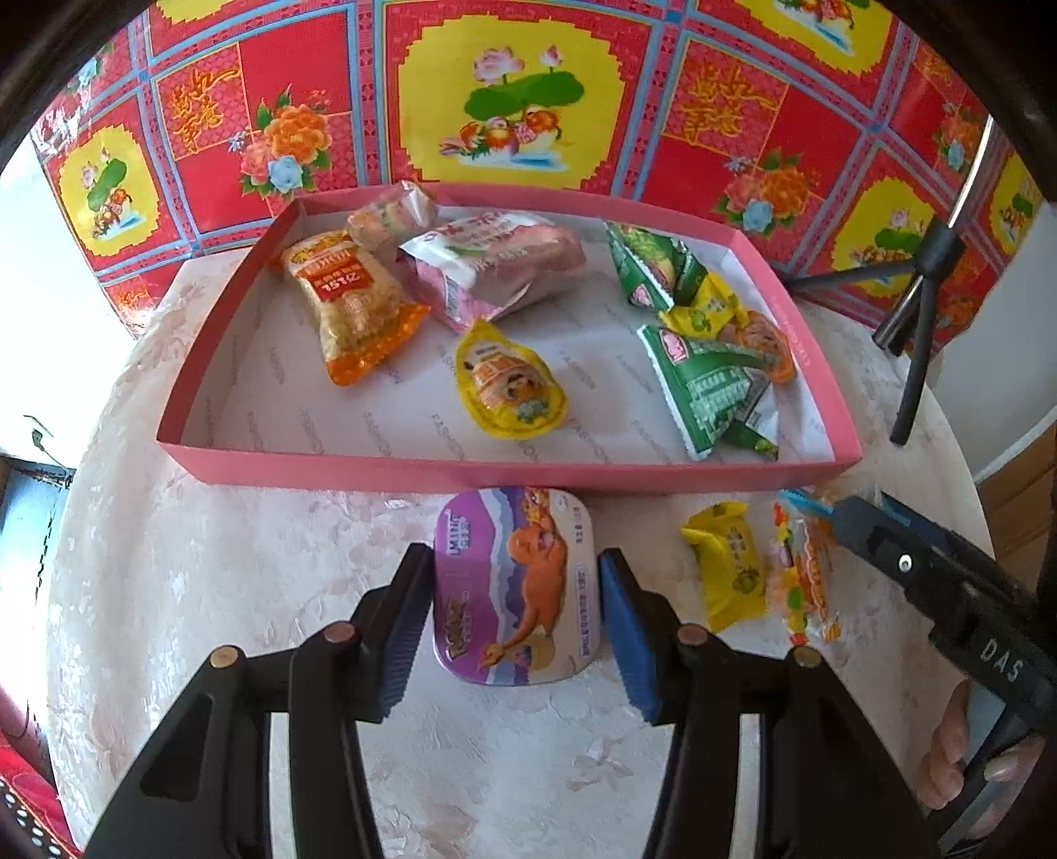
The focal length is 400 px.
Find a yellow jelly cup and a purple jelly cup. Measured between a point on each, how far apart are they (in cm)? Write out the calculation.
Yellow jelly cup: at (512, 387), depth ~ 13.8 cm
Purple jelly cup: at (517, 585), depth ~ 10.6 cm
Offset in the image plane ~ 5.8 cm
Depth offset = 13.8 - 10.6 = 3.2 cm
Straight-line distance = sqrt(offset in the image plane**2 + depth offset**2) = sqrt(5.8**2 + 3.2**2) = 6.6 cm
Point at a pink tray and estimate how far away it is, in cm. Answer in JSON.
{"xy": [503, 473], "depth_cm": 11.7}
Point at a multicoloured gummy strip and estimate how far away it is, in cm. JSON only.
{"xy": [803, 575], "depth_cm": 10.2}
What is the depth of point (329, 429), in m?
0.143
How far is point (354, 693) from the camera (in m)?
0.063
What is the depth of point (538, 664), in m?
0.098
